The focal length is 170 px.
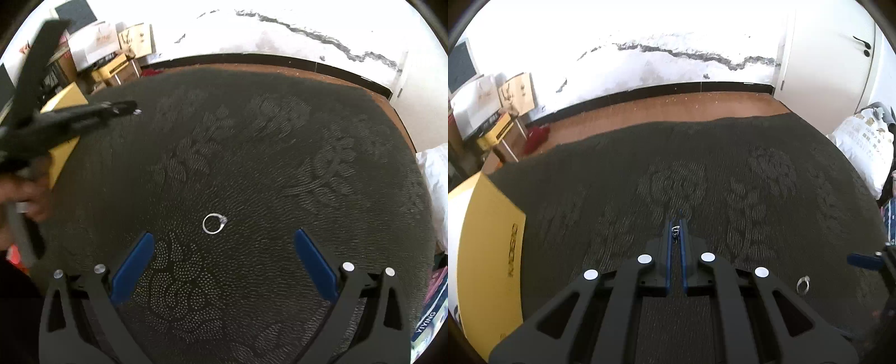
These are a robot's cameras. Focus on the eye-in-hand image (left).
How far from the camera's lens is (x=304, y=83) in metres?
0.258

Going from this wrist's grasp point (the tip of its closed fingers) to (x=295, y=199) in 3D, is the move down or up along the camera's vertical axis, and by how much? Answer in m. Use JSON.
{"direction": "up", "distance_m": 0.021}

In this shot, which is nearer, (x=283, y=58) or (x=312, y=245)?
(x=312, y=245)

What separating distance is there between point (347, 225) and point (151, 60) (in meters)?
1.937

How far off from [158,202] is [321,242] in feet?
0.557

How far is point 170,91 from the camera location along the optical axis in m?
0.284

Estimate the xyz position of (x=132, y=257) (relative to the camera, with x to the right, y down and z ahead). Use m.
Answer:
(-0.051, 0.041, 0.079)

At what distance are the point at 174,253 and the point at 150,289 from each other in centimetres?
4.7

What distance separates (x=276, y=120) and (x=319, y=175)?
0.311ft

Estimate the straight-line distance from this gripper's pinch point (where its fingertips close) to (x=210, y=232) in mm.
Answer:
29

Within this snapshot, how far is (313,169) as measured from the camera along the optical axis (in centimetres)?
17.1

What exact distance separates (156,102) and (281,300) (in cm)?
34.1

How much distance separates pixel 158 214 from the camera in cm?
16.8

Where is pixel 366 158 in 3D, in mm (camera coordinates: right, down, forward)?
(187, -32, 167)

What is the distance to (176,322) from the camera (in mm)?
113

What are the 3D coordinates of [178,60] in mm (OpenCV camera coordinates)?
(-445, -1158, 1283)

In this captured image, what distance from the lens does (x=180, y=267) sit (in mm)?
140

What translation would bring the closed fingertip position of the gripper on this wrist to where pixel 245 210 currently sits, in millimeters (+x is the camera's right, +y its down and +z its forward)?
(18, -11, 30)

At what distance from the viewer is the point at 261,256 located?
0.137m

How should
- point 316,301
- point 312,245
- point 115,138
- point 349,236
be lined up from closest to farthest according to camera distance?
point 312,245, point 316,301, point 349,236, point 115,138

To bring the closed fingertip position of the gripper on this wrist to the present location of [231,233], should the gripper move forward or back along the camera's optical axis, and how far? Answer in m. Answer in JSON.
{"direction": "forward", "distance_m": 0.021}

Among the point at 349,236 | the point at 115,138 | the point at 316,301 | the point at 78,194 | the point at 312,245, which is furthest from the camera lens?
the point at 115,138

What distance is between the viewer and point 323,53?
897 mm

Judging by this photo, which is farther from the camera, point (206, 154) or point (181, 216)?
point (206, 154)

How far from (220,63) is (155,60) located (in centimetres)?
68.3

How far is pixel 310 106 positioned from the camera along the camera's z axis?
22.2cm

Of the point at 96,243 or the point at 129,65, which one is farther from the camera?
the point at 129,65
